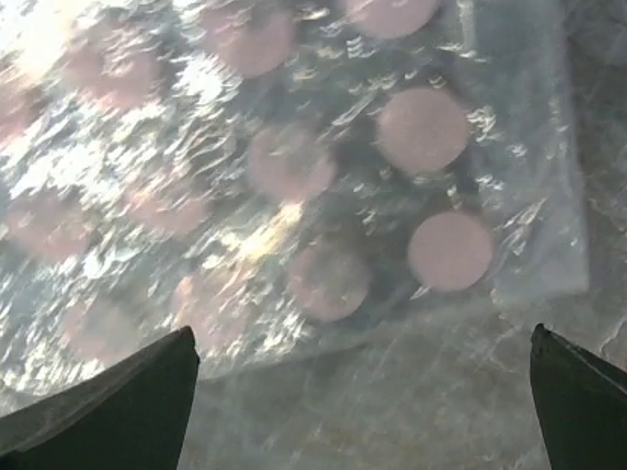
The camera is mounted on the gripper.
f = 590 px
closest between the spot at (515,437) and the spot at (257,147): spot at (257,147)
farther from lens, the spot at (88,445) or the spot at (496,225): spot at (496,225)
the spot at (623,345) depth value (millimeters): 205
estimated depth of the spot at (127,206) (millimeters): 199
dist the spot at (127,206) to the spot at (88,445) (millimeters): 115
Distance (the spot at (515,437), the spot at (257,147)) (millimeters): 150
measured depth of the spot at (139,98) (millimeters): 185
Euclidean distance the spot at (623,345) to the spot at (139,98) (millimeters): 185
